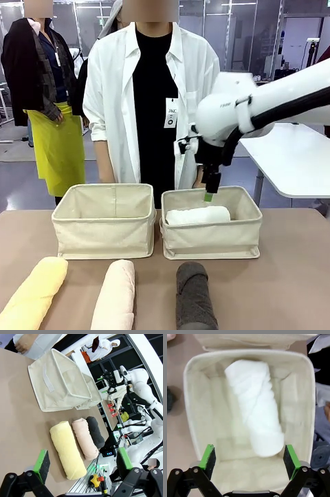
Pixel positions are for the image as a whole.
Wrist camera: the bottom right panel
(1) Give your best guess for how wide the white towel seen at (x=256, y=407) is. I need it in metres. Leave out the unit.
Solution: 0.075
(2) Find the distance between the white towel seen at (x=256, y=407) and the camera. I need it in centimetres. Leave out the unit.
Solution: 22.7
